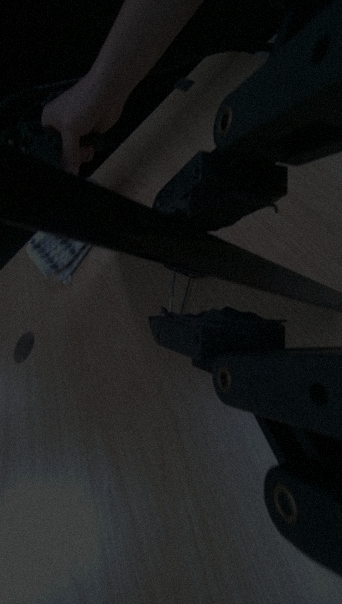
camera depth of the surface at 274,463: 212 mm
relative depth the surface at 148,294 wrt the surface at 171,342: 256 mm
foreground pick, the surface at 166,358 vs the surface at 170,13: The surface at 166,358
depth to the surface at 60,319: 432 mm
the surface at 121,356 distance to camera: 335 mm
